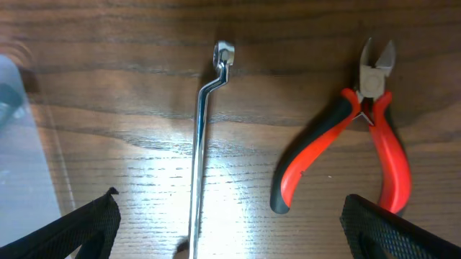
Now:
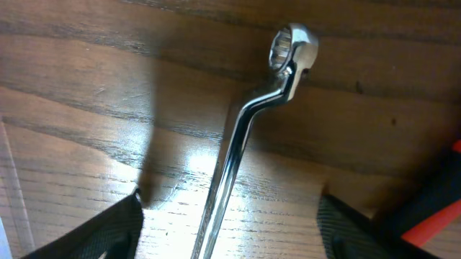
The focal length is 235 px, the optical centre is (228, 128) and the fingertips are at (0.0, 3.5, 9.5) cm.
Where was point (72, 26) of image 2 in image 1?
[96, 62]
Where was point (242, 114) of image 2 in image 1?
[200, 95]
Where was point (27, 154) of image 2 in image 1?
[71, 150]
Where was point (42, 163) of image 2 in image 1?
[81, 155]
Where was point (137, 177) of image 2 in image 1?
[145, 154]
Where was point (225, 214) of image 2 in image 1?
[208, 171]
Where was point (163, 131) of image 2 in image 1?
[159, 118]
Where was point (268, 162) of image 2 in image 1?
[229, 129]
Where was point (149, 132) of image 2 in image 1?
[150, 121]
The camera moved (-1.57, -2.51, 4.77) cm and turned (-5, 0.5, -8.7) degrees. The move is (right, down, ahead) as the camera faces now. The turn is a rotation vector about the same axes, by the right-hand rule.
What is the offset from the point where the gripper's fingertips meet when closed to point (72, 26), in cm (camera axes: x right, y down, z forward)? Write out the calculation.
Match in image 1: (96, 62)
Lens distortion: small
With the camera's turn undone = (96, 62) rotated by (5, -0.5, 8.7) degrees = (102, 19)
Parallax in x = 102 - 72 = 30 px
Pixels from centre = 102 - 228 = -126 px
Depth = (focal length * move right - pixels from centre * move ahead) / parallax = (235 * (-1.57) - (-126) * 4.77) / 30 = (-368.95 - (-601.02)) / 30 = 232.07 / 30 = 7.7 cm
Right of the camera = (x - centre x) * depth / focal length = (72 - 228) * 7.7 / 235 = -5.1 cm
Down from the camera = (y - centre y) * depth / focal length = (26 - 128) * 7.7 / 235 = -3.3 cm
Offset = (right, down, depth) - fingertips = (-5.1, -3.3, 7.7) - (0.0, 3.5, 9.5) = (-5.1, -6.8, -1.8) cm
Is that point where the fingertips would close? no
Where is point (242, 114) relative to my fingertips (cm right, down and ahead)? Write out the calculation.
Match in image 1: (200, 95)
Lens distortion: small
With the camera's turn undone = (200, 95) rotated by (5, -0.5, 8.7) degrees = (204, 70)
Parallax in y = 70 - 114 = -44 px
Pixels from centre = 70 - 128 = -58 px
Depth = (focal length * move down - pixels from centre * move ahead) / parallax = (235 * (-2.51) - (-58) * 4.77) / (-44) = (-589.85 - (-276.66)) / (-44) = -313.19 / (-44) = 7.1 cm
Right of the camera = (x - centre x) * depth / focal length = (242 - 228) * 7.1 / 235 = 0.4 cm
Down from the camera = (y - centre y) * depth / focal length = (114 - 128) * 7.1 / 235 = -0.4 cm
Offset = (right, down, depth) - fingertips = (0.4, -0.4, 7.1) - (0.0, 3.5, 9.5) = (0.4, -3.9, -2.4) cm
Is that point where the fingertips would close? no
